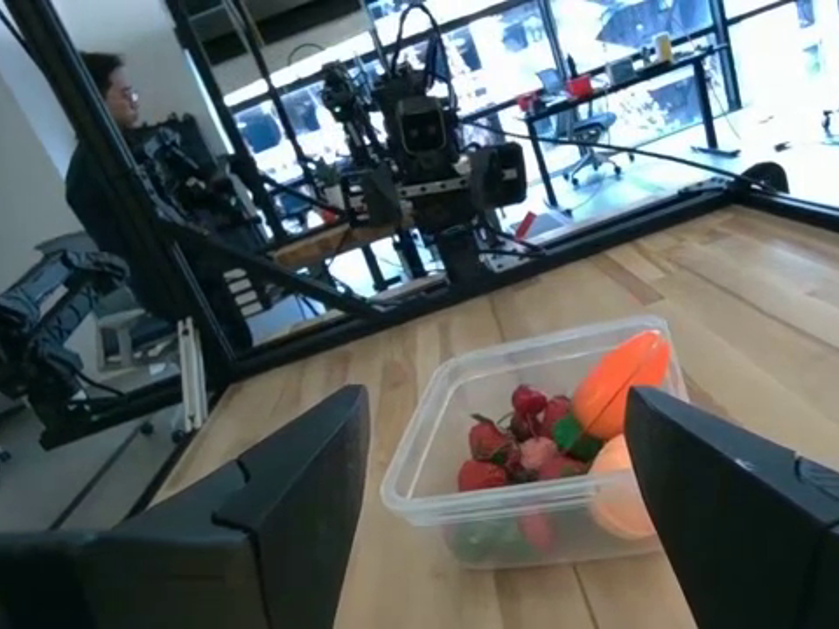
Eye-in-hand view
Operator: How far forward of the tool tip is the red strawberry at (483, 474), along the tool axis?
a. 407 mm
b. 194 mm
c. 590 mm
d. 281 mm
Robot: b.
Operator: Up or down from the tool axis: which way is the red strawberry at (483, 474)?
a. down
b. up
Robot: a.
